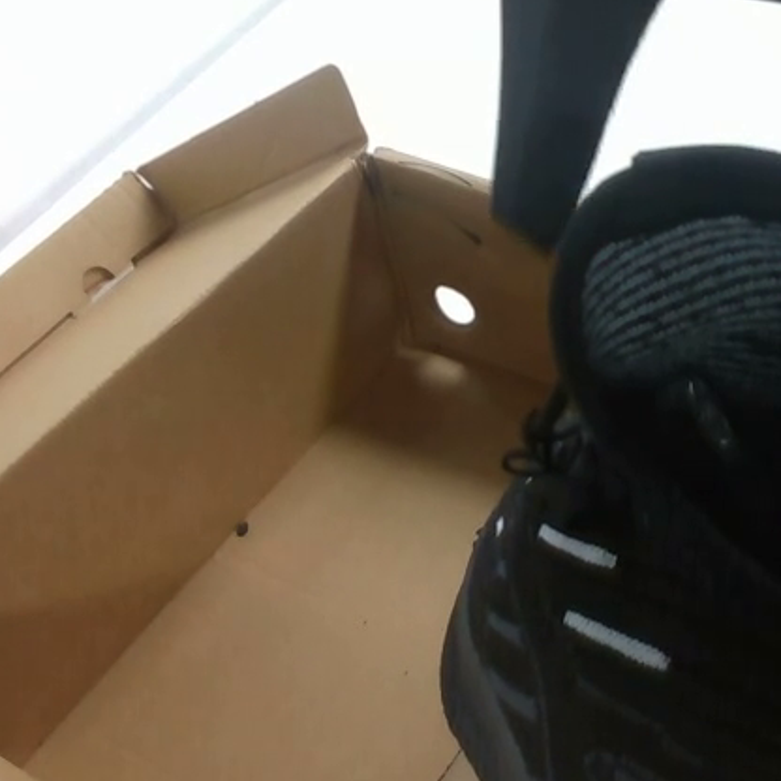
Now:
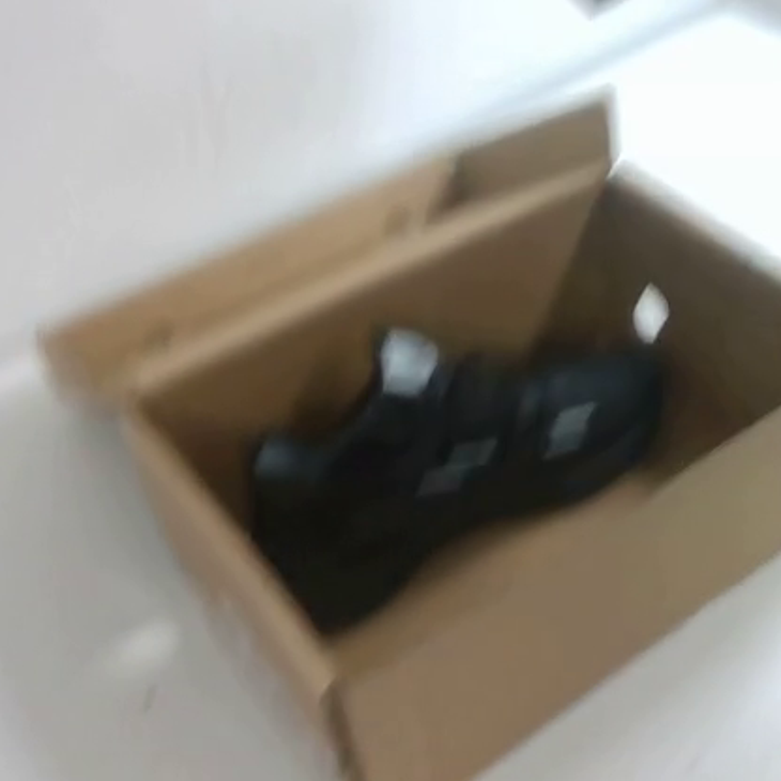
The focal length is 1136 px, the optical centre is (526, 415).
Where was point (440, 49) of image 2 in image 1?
[76, 52]
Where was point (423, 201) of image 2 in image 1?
[123, 242]
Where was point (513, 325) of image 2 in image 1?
[300, 367]
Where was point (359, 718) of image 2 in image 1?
out of view
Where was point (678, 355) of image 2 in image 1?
[499, 346]
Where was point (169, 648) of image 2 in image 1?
out of view
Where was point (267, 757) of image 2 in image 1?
out of view
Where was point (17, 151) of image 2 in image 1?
out of view
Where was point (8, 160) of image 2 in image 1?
out of view
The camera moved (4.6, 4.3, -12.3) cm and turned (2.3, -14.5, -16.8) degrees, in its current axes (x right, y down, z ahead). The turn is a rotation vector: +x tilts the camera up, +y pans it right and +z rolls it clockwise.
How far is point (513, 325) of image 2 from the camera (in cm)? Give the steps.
Match in image 1: (300, 367)
Lens distortion: small
Without the rotation = (300, 367) rotated by (-2.3, 14.5, 16.8) degrees = (603, 392)
Parallax in x = 603 - 513 = 90 px
Pixels from centre = 603 - 526 = 77 px
Depth = (focal length * move right - pixels from centre * move ahead) / parallax = (1136 * 4.6 - 77 * (-12.3)) / 90 = (5225.6 - (-947.1)) / 90 = 6172.7 / 90 = 68.6 cm
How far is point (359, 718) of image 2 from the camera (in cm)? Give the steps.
Match in image 1: out of view, so can't triangulate
Estimated depth: about 44.4 cm
